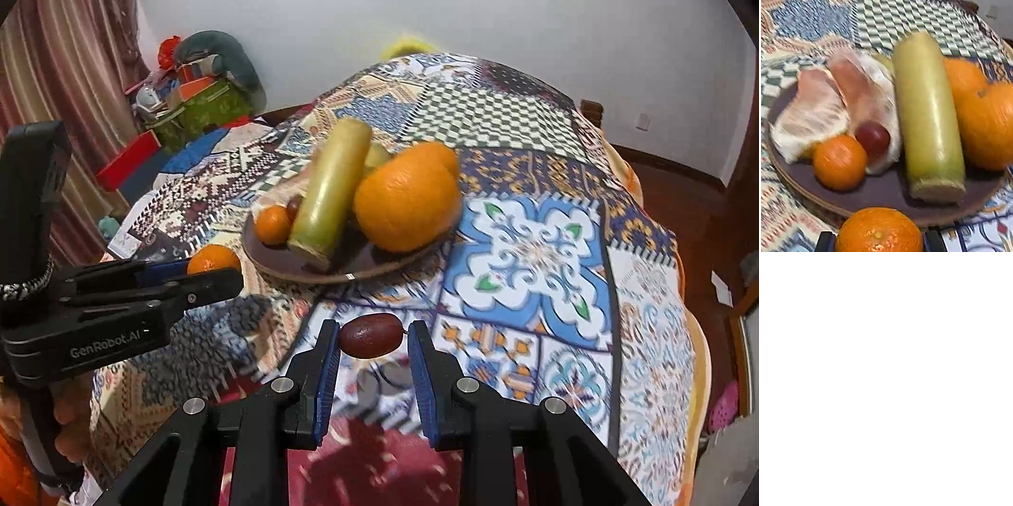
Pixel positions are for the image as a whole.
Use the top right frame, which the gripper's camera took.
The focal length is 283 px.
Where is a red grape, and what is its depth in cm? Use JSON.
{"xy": [873, 139], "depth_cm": 17.6}
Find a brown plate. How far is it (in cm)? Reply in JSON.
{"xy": [880, 196], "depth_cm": 18.2}
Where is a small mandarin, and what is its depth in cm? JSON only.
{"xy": [879, 250], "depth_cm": 10.3}
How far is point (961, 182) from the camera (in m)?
0.160
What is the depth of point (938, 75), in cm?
17.3
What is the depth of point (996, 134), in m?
0.169
